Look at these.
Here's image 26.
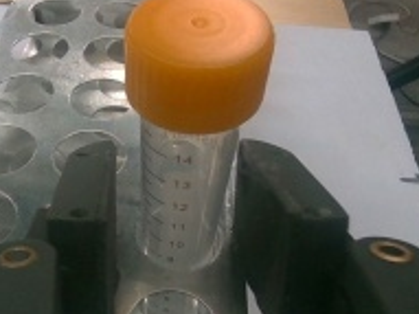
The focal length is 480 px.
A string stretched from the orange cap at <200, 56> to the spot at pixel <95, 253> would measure 3.2 cm.
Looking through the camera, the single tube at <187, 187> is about 7.7 cm away.
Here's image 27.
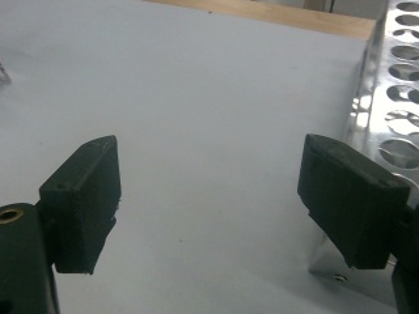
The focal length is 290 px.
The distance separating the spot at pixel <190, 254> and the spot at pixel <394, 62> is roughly 17.7 cm.
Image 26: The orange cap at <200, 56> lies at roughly 5.9 cm from the camera.
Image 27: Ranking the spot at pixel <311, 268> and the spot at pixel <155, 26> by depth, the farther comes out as the spot at pixel <155, 26>.
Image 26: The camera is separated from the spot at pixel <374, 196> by 22.7 cm.
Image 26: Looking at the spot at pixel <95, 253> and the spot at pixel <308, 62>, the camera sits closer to the spot at pixel <95, 253>.
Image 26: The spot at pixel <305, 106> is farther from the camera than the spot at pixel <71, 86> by 12.8 cm.
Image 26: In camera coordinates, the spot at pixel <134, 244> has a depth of 9.3 cm.
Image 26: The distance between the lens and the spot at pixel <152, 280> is 8.8 cm.
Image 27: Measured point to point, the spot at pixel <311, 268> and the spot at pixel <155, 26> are 33.8 cm apart.
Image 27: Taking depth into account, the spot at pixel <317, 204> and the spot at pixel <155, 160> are 15.8 cm apart.
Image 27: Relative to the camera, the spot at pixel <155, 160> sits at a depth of 23.0 cm.
